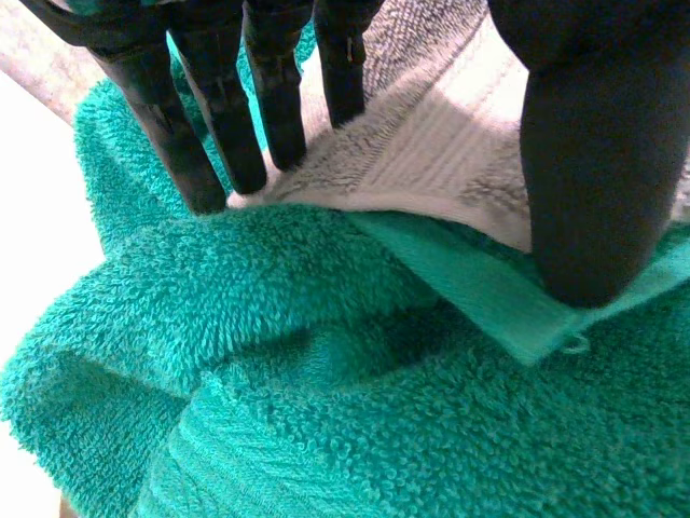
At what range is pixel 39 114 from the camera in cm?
51.7

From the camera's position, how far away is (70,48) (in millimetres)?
521

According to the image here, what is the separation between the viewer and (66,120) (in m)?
0.55

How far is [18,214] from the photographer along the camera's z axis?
53.8 centimetres

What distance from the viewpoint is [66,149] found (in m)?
0.53

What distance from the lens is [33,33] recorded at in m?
0.51

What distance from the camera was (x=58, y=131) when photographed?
1.745 ft

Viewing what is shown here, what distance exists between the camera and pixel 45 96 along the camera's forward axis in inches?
21.20
